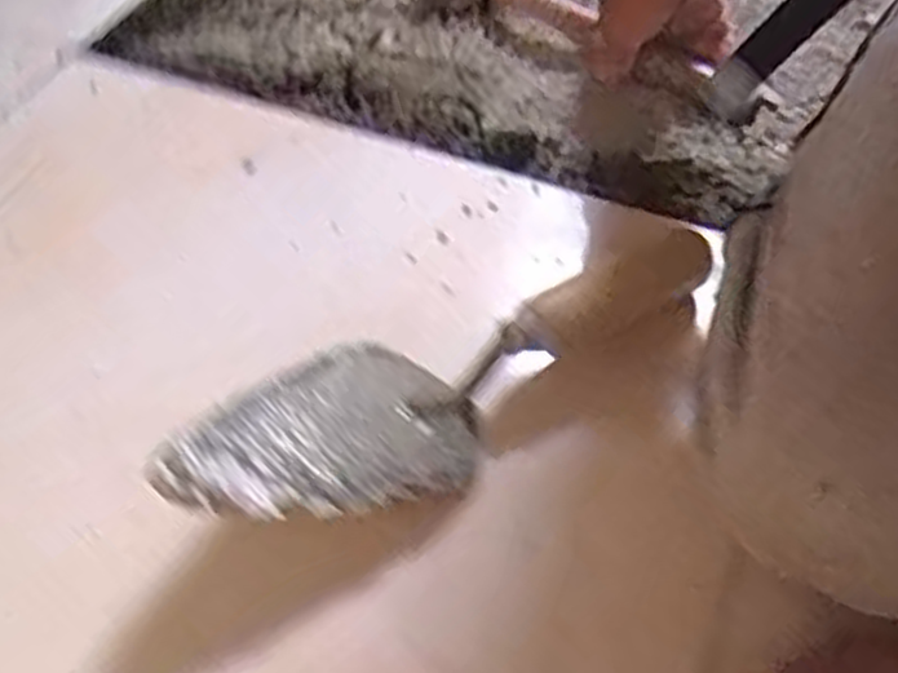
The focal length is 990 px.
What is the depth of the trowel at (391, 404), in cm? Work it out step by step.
Endpoints: (148, 480), (712, 269)
Physical size ≈ 28.4 cm
Size in pixels = sqrt((712 - 148)^2 + (480 - 269)^2) = 602 px
Depth = focal length * physical size / size in pixels = 990 * 28.4 / 602 = 46.7 cm
